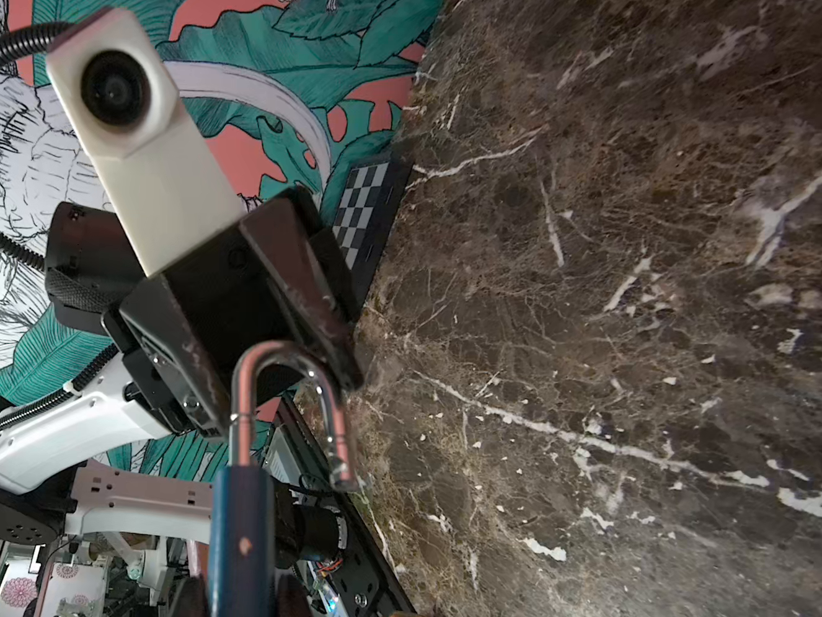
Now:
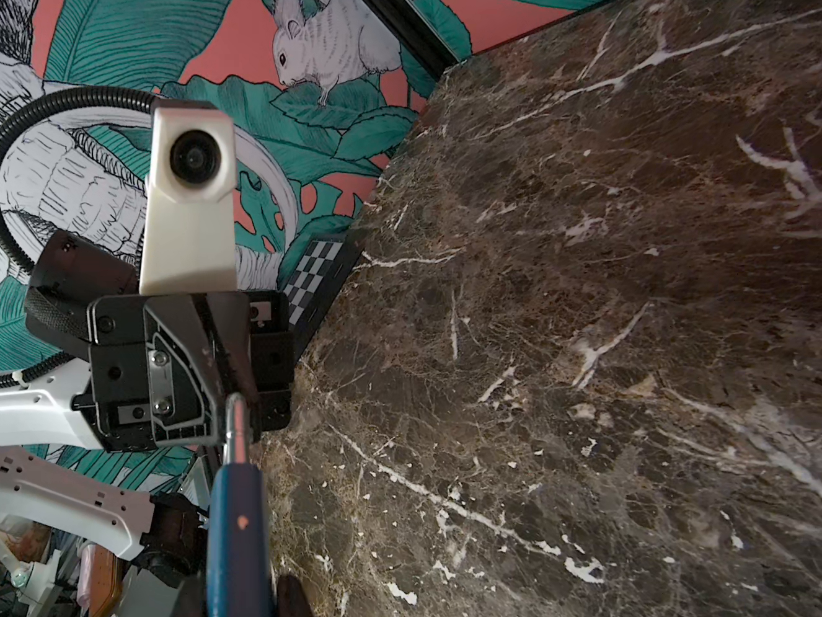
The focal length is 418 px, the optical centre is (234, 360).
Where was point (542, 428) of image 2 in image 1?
[708, 328]
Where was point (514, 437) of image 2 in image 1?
[666, 346]
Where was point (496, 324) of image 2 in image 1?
[611, 210]
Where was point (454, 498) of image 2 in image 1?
[593, 432]
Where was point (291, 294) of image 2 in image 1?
[340, 236]
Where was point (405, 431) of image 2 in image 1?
[511, 363]
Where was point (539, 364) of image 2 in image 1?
[687, 246]
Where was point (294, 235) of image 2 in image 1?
[329, 170]
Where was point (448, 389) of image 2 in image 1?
[559, 304]
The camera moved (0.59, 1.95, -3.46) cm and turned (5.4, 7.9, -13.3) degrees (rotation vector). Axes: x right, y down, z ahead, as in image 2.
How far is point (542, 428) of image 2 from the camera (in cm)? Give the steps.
Match in image 1: (708, 328)
Lens distortion: small
With the camera's turn undone = (708, 328) rotated by (-5.4, -7.9, 13.3) degrees = (588, 459)
Shift in x = 588 - 542 = 46 px
Pixels from centre = 588 - 234 = 354 px
Depth = (focal length × move right - pixels from centre × move ahead) / shift = (418 × 0.59 - 354 × (-3.46)) / 46 = (246.62 - (-1224.84)) / 46 = 1471.46 / 46 = 32.0 cm
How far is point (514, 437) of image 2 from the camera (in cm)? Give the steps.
Match in image 1: (666, 346)
Lens distortion: small
With the camera's turn undone = (666, 346) rotated by (-5.4, -7.9, 13.3) degrees = (554, 468)
Shift in x = 554 - 514 = 40 px
Pixels from centre = 554 - 234 = 320 px
Depth = (focal length × move right - pixels from centre × move ahead) / shift = (418 × 0.59 - 320 × (-3.46)) / 40 = (246.62 - (-1107.2)) / 40 = 1353.82 / 40 = 33.8 cm
